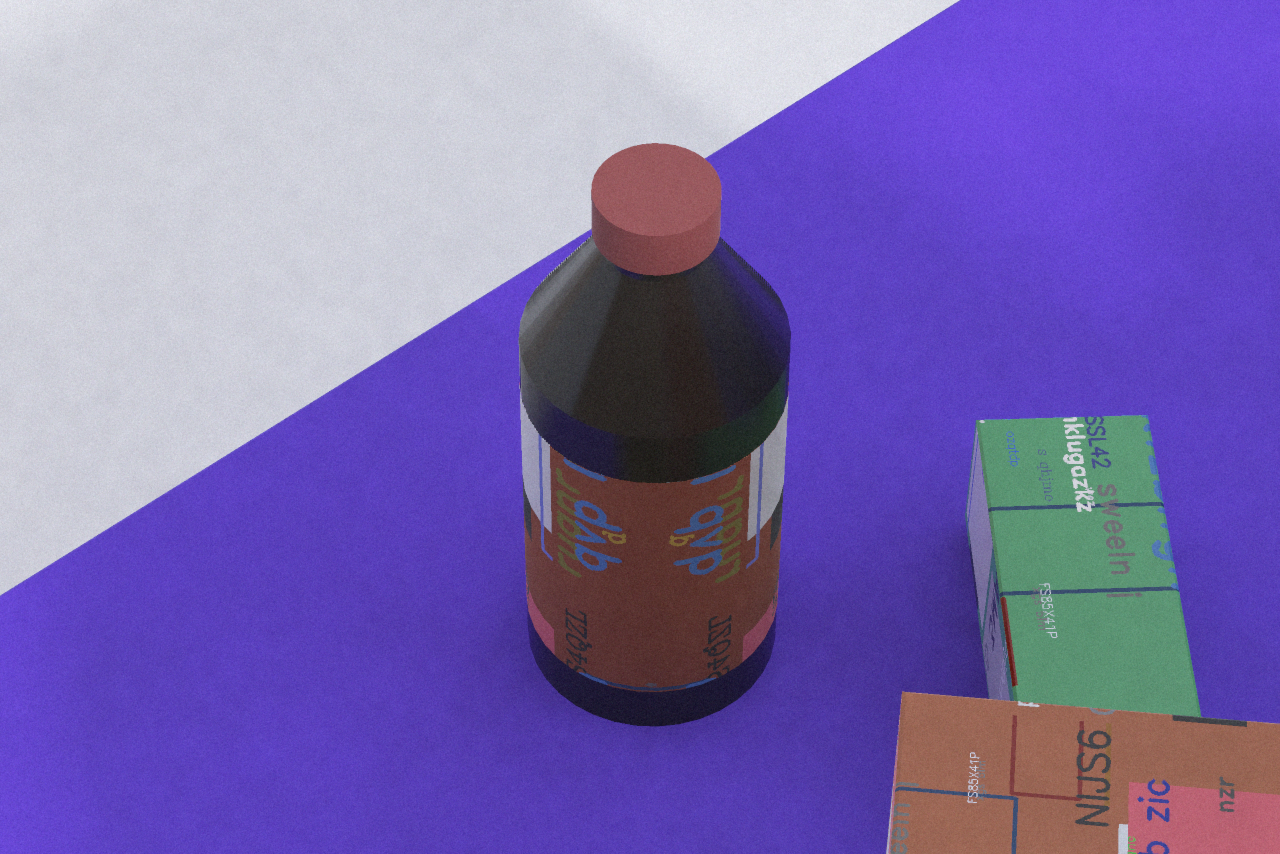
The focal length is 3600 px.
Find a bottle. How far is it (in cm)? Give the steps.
Position in the image: (653, 451)
Edge pixels: (521, 435), (785, 435)
Apparent span = 785 − 521 = 264 px
Physical span ≈ 6.4 cm
Depth = focal length × physical span ÷ apparent span = 3600 × 6.4 ÷ 264 = 87.3 cm
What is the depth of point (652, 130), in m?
2.088
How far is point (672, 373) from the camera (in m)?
0.840
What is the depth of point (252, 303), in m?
1.997
